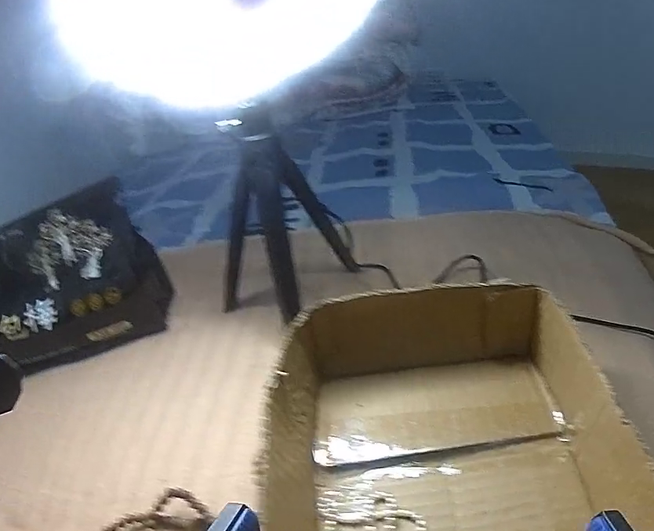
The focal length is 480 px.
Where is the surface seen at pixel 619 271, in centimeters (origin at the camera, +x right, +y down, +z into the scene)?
(28.4, -0.6, 41.5)

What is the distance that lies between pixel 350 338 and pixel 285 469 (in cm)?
11.2

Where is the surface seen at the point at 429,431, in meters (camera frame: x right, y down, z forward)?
(0.062, 0.102, 0.281)

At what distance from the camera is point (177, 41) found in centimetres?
31.3

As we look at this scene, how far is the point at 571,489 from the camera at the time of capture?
0.732 ft

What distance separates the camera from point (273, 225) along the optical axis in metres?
0.367

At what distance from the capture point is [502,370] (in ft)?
1.031

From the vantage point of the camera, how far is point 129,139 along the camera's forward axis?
1.140 m

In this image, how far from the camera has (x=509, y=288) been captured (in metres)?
0.301

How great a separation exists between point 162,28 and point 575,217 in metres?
0.472

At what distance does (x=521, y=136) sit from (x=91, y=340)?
0.785 metres

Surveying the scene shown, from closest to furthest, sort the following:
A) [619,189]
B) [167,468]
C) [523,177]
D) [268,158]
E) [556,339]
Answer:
[556,339] → [167,468] → [268,158] → [523,177] → [619,189]

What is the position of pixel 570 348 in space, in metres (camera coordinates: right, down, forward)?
(0.144, 0.045, 0.259)

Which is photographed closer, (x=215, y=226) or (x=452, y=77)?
(x=215, y=226)

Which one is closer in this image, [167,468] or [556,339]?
[556,339]

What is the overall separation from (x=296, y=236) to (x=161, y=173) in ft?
1.860

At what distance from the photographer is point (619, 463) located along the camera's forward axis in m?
0.193

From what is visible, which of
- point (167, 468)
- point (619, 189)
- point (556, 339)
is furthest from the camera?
point (619, 189)

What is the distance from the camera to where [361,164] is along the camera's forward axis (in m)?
0.792

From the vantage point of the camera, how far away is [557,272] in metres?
0.423

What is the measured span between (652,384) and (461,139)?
0.650 m

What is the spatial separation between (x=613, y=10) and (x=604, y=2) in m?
0.039

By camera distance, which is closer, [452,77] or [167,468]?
[167,468]
